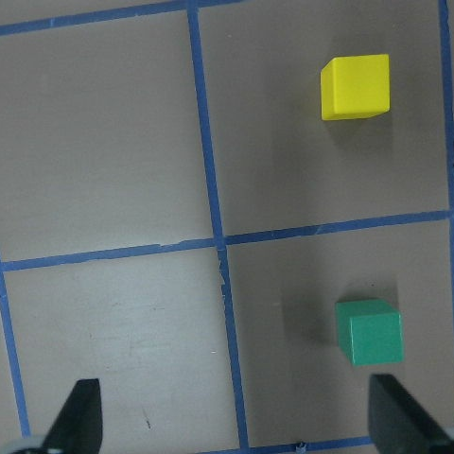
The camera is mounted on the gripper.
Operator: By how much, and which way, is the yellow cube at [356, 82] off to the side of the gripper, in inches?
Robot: 5 in to the right
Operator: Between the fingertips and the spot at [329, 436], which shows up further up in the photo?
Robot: The fingertips
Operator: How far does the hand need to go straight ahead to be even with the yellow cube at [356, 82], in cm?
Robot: About 25 cm
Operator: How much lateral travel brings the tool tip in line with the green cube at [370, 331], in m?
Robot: 0.15 m to the right
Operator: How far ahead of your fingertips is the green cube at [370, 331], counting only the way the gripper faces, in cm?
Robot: About 25 cm
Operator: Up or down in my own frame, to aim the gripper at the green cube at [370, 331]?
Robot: Down
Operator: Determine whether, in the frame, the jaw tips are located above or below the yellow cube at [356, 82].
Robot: Below
